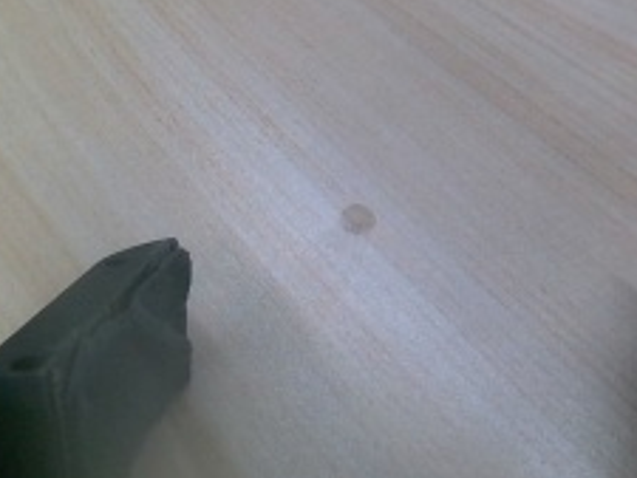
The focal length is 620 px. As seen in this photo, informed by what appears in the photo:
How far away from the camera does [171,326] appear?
0.293ft

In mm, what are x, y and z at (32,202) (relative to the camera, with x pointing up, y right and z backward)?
(7, -54, -123)

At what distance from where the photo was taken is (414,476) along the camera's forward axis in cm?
9.2

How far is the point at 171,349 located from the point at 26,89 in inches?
3.09

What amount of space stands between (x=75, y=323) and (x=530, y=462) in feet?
0.220

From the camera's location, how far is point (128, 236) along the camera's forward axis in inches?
4.62

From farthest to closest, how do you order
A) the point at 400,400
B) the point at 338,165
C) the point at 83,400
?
1. the point at 338,165
2. the point at 400,400
3. the point at 83,400

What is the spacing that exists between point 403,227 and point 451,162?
1.7 cm

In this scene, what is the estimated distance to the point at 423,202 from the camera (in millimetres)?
115

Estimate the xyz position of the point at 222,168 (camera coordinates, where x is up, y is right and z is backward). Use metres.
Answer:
(0.014, -0.018, -0.123)

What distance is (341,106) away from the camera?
5.02 inches

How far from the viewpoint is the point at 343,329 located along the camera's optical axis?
104mm

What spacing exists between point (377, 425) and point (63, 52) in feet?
0.352

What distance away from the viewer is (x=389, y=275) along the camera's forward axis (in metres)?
0.108

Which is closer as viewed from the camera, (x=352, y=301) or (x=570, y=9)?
(x=352, y=301)

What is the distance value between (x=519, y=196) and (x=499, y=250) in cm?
1.2

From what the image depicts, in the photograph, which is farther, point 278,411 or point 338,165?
point 338,165

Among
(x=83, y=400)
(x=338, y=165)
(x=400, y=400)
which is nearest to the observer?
(x=83, y=400)

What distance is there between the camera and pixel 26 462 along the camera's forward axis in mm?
64

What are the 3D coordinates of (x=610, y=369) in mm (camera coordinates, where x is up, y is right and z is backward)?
(-21, 48, -96)

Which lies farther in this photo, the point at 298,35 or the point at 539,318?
the point at 298,35

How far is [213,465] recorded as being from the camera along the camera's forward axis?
0.096 meters
